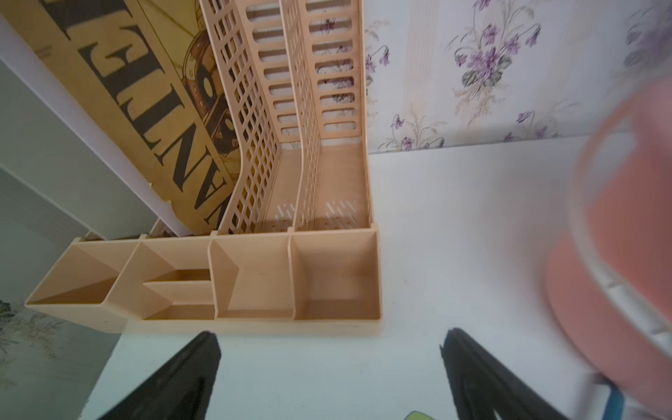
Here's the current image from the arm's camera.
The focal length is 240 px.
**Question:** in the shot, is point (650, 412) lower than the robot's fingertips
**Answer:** Yes.

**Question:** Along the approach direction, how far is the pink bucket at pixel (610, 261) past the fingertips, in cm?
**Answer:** Ignoring sideways offset, the pink bucket at pixel (610, 261) is ahead of the fingertips along the gripper's axis by 6.6 centimeters.

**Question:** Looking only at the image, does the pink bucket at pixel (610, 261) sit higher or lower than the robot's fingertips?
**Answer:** The pink bucket at pixel (610, 261) is higher in the image.

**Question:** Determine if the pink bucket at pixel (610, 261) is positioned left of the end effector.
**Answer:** no

